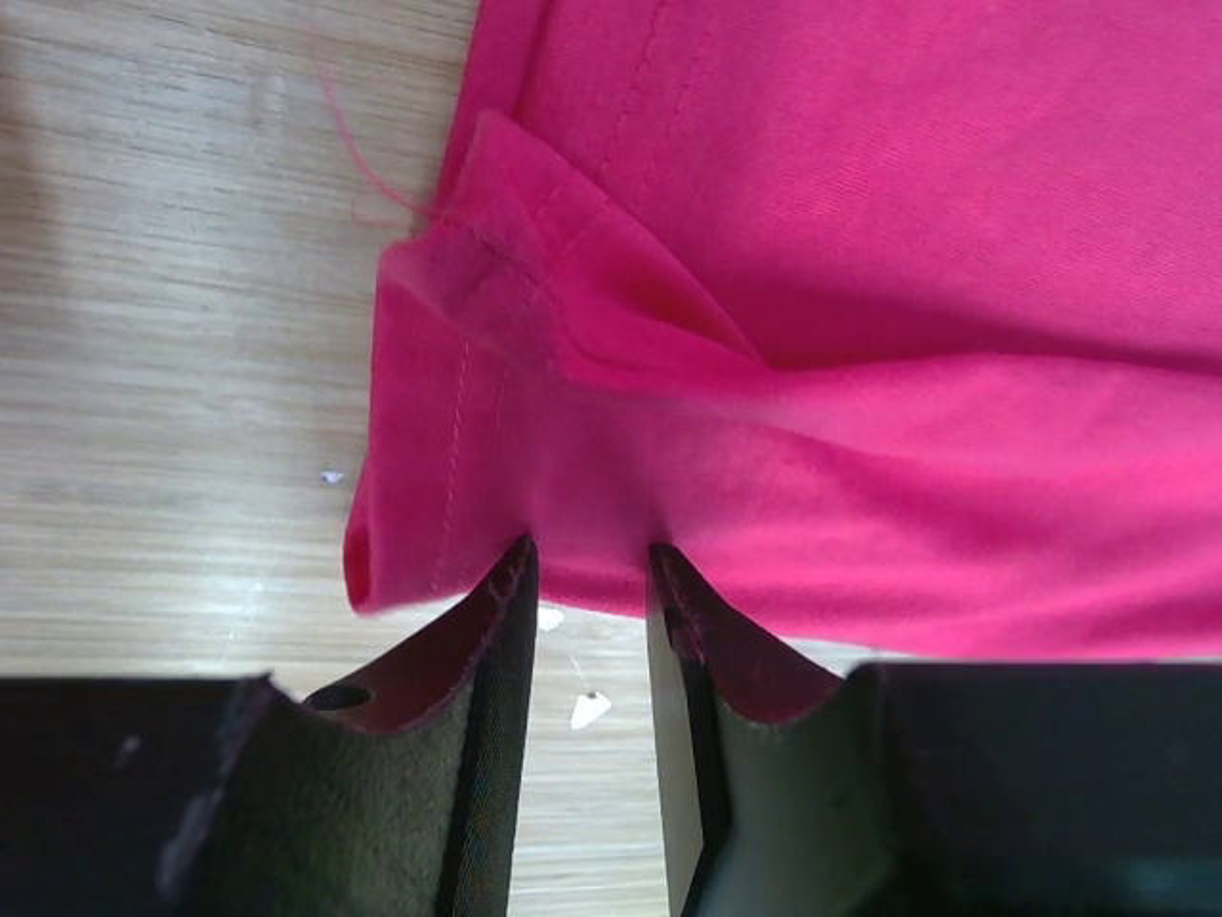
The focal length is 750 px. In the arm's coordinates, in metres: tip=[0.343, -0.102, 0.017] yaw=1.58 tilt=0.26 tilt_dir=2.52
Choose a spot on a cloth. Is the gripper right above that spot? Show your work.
Cloth: at (829, 295)
Spot straight below the gripper: (595, 551)
Gap right in the image: about 0.039 m
Gap up in the image: about 0.054 m
Image right, in the arm's axes = (cos(yaw), sin(yaw)) = (cos(1.58), sin(1.58)) = (-0.009, 1.000)
Image up, in the arm's axes = (-sin(yaw), cos(yaw)) = (-1.000, -0.009)
Move = gap right * image right + gap up * image up = 0.039 * (-0.009, 1.000) + 0.054 * (-1.000, -0.009) = (-0.054, 0.039) m
Target = tip + move = (0.343, -0.102) + (-0.054, 0.039) = (0.289, -0.063) m
Length of the move = sqrt((-0.054)^2 + 0.039^2) = 0.067 m
Lined up (within 0.02 m)? 0.067 >= 0.02, so no
